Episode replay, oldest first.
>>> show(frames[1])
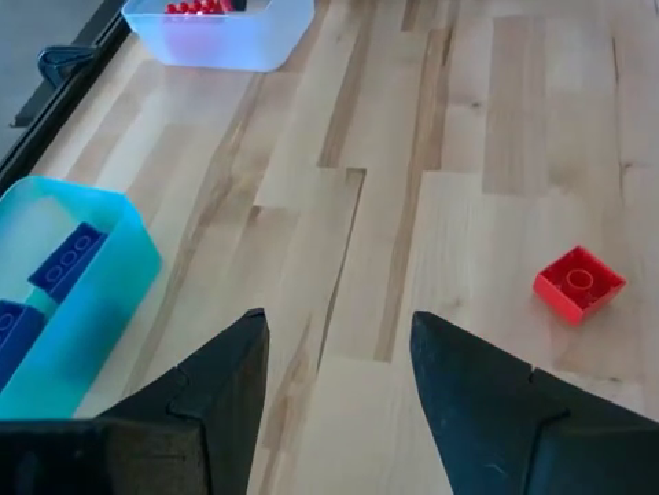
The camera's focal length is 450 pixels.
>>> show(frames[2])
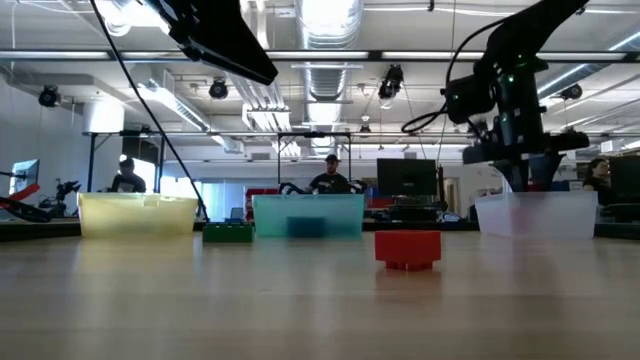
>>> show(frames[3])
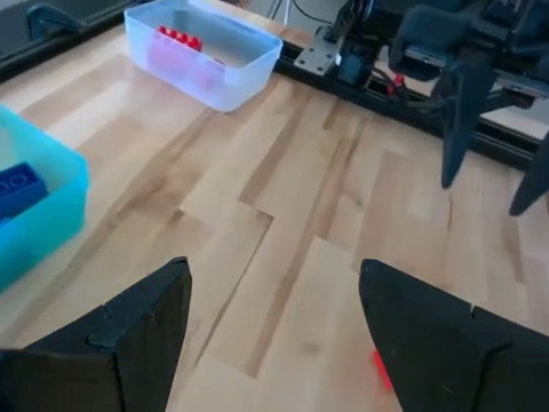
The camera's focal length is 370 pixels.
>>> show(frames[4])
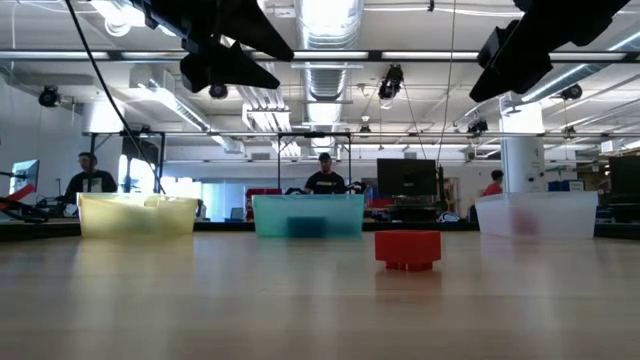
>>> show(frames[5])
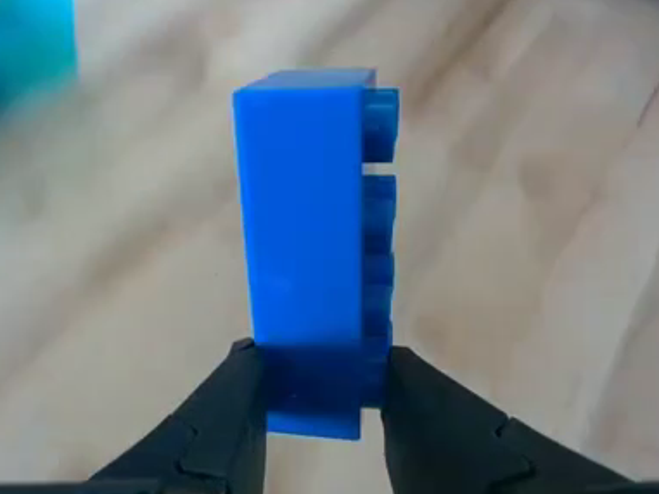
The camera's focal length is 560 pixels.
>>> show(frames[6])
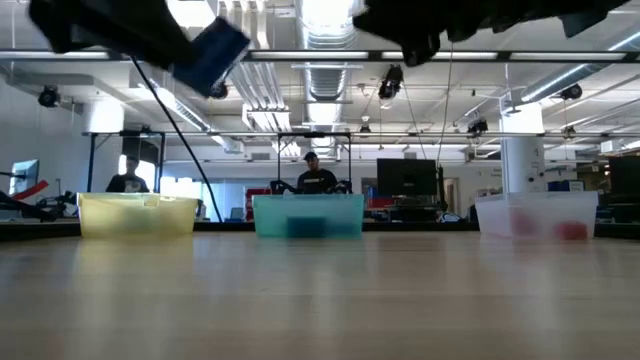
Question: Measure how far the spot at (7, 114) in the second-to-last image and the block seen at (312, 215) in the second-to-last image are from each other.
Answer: About 30.8 centimeters, straight-line.

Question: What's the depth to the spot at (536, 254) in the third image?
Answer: I'd say 43.7 centimeters.

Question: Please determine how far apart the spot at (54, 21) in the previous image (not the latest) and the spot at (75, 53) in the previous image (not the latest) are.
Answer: About 2.5 centimeters, straight-line.

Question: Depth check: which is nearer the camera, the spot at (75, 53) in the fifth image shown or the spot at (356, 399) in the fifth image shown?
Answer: That would be the spot at (356, 399) in the fifth image shown.

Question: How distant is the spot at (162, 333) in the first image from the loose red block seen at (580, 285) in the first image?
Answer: The distance is about 27.2 centimeters.

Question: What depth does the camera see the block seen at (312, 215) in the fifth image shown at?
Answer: About 8.9 centimeters from the camera.

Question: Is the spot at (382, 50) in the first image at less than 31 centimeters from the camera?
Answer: no

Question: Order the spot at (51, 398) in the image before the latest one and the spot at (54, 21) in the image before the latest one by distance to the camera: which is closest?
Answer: The spot at (51, 398) in the image before the latest one, it seems.

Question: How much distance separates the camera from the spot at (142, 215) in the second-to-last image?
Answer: 29.4 centimeters.

